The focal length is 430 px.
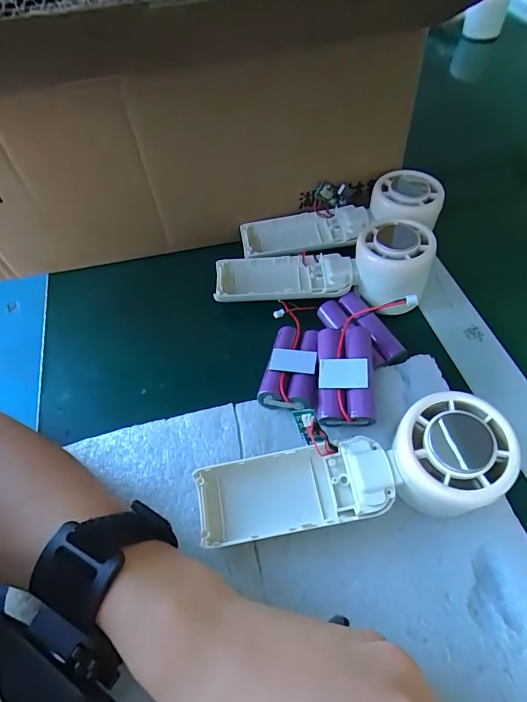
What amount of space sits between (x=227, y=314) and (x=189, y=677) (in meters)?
0.279

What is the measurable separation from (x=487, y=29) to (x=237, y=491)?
80.2cm

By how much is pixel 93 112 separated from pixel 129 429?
8.02 inches

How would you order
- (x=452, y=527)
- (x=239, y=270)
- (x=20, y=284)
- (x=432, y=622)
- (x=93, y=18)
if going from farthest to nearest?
(x=20, y=284)
(x=239, y=270)
(x=452, y=527)
(x=432, y=622)
(x=93, y=18)

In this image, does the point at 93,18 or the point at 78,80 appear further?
the point at 78,80

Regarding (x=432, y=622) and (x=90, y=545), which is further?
(x=432, y=622)

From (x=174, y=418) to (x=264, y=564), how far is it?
10.7cm

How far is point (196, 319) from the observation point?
15.51 inches

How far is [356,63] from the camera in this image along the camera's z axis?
276 mm

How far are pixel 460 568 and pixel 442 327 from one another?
0.567 feet

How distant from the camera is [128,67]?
0.787 ft

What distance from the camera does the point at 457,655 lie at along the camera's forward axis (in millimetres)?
205

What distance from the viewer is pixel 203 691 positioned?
146 millimetres

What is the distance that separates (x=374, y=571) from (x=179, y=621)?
0.372 feet

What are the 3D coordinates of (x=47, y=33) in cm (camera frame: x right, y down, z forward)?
(-9.4, -13.8, 18.6)

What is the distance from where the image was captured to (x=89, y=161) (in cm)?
30.1

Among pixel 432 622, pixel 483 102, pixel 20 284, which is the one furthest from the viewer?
pixel 20 284

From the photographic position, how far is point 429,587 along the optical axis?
0.729 feet

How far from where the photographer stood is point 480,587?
8.74 inches

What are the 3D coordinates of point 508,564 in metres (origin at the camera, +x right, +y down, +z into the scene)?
(0.130, 0.114, 0.227)

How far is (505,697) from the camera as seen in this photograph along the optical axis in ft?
0.638

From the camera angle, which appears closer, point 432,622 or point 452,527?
point 432,622

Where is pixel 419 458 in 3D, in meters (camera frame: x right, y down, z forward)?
(0.078, 0.054, 0.212)
